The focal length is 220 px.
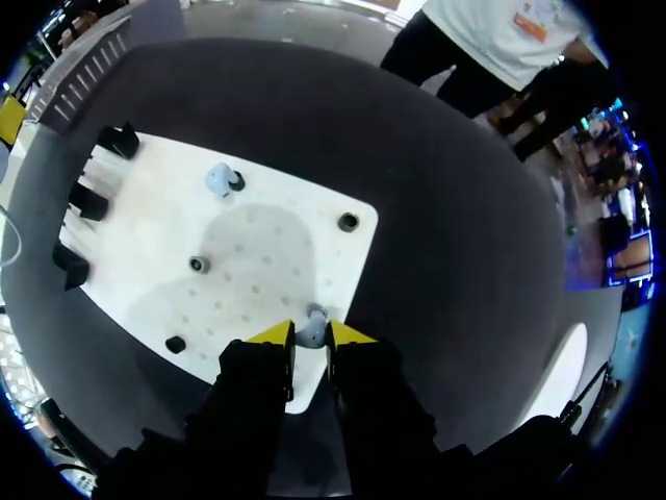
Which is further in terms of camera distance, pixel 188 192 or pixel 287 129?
pixel 287 129

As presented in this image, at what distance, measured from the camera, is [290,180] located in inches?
5.69

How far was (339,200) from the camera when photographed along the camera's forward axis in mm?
146

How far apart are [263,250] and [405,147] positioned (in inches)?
5.63

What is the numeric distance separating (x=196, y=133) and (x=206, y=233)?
93 mm

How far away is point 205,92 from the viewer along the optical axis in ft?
0.51

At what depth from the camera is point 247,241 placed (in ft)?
0.44

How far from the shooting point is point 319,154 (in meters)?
0.16

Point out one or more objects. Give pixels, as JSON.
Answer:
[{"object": "earbud", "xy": [312, 329]}]

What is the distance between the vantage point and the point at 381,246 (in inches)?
5.96

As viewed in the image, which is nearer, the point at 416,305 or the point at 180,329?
the point at 180,329

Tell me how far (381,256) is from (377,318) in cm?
4.3

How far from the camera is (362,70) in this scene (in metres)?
0.18

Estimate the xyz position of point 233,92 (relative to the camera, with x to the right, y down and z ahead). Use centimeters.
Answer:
(-8.1, -14.1, 15.9)

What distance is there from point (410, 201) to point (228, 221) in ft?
0.44

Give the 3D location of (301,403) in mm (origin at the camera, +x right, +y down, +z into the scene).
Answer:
(-13, 111, 123)

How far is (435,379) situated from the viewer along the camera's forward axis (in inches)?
5.51
